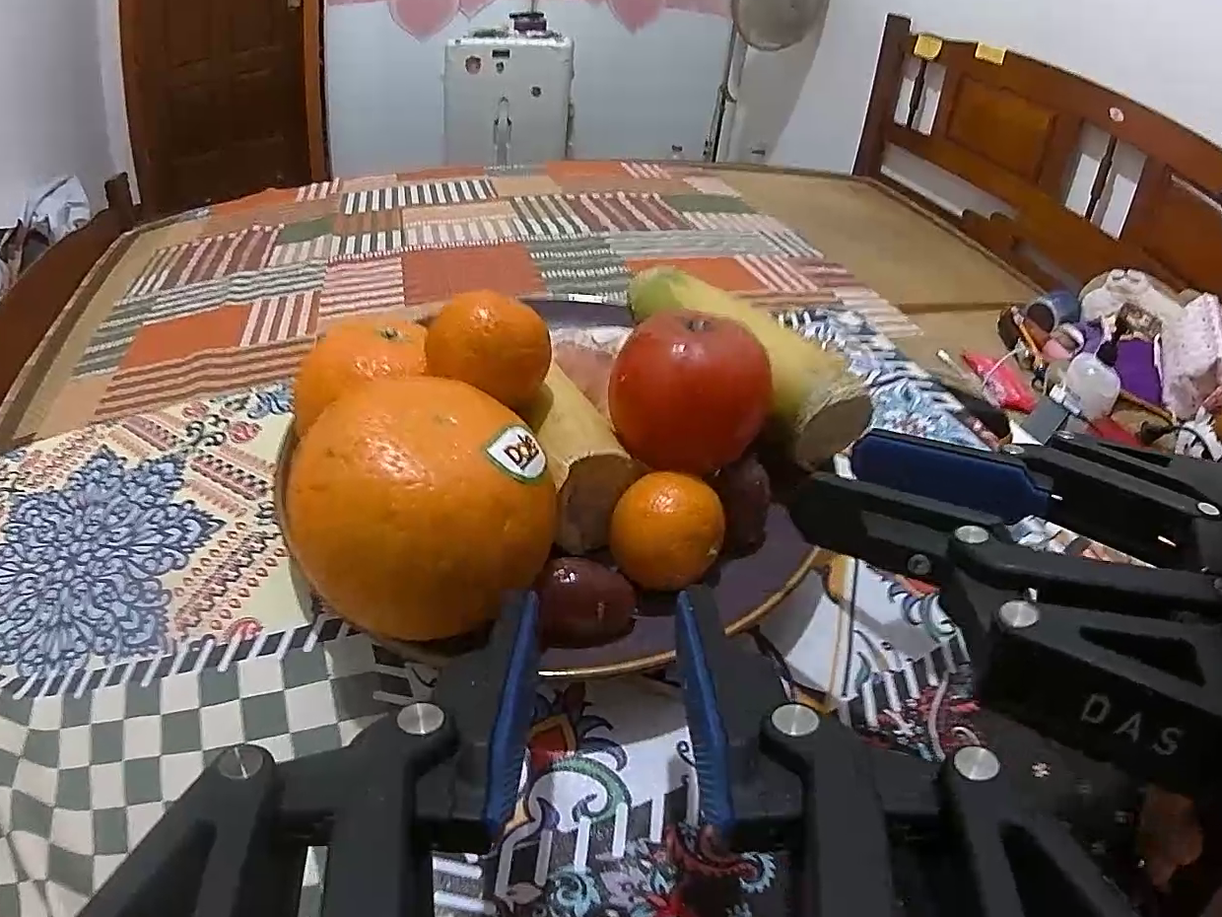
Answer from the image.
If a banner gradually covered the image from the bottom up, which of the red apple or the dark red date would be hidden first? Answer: the dark red date
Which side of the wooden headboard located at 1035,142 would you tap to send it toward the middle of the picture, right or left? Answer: right
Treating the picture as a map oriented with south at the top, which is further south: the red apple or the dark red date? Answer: the red apple
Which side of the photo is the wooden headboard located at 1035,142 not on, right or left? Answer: left
